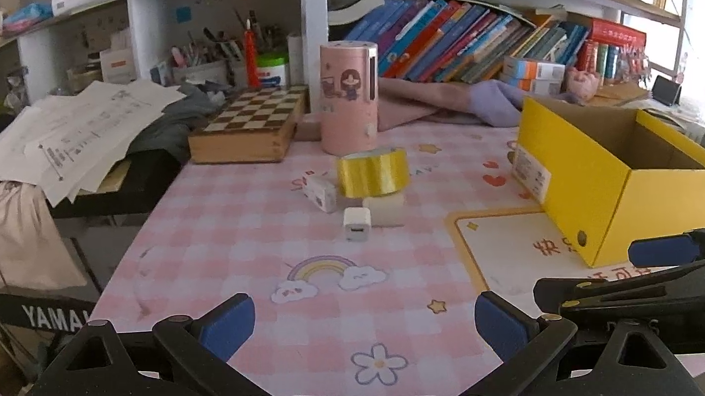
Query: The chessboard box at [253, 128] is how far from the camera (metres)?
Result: I'd say 0.503 m.
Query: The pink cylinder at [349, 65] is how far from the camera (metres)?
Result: I'd say 0.465 m.
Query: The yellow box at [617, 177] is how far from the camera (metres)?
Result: I'd say 0.284 m.
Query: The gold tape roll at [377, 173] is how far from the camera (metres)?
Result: I'd say 0.390 m.
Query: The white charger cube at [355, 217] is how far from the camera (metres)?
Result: I'd say 0.364 m.
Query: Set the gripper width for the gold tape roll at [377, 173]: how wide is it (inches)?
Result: The gold tape roll at [377, 173]: about 1.9 in.
